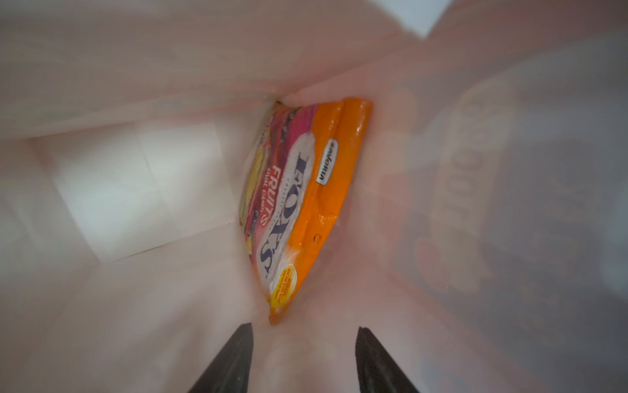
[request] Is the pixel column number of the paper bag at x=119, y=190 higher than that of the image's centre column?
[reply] no
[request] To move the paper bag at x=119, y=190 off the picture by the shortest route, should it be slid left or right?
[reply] left
